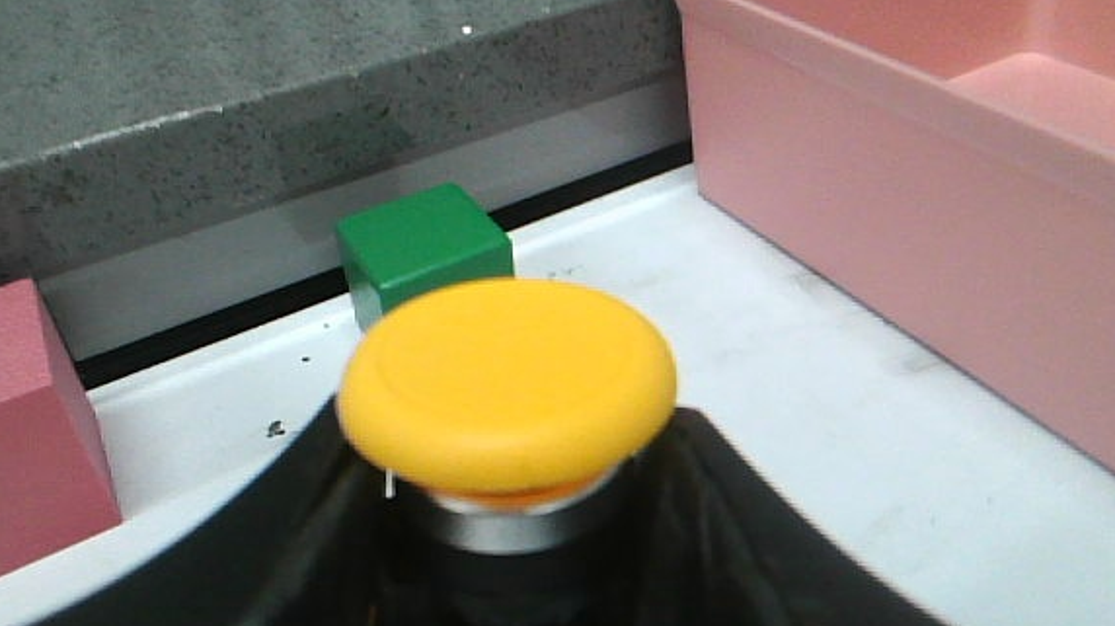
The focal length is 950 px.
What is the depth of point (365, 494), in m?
0.100
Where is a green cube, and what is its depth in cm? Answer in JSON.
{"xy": [427, 240], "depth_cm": 32.6}
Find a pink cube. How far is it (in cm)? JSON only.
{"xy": [6, 484], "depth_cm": 27.1}
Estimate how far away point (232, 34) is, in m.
0.376
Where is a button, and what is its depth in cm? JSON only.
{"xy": [496, 387], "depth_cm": 10.0}
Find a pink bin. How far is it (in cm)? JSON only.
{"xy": [1006, 205], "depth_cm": 27.0}
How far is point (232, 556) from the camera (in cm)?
8.0
